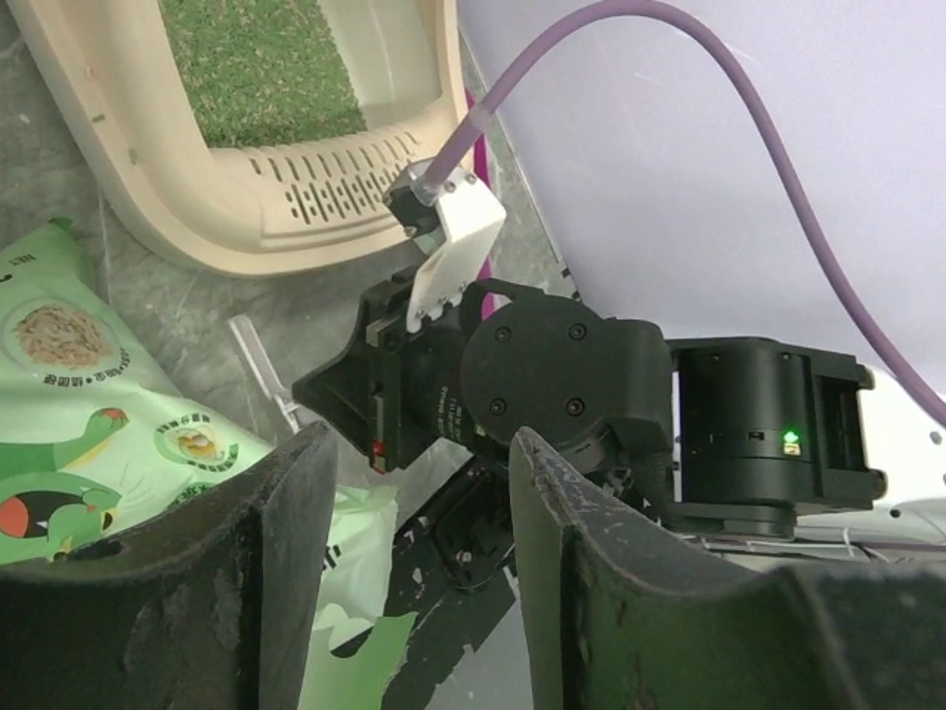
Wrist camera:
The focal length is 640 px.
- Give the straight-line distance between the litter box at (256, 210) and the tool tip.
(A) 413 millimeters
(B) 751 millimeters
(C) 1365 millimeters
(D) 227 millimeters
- D
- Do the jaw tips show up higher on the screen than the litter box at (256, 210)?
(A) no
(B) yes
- A
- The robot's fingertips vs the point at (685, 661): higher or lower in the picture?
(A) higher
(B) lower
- A
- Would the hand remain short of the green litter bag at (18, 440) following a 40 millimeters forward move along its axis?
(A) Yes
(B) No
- A
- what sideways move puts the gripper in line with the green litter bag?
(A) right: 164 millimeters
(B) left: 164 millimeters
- B
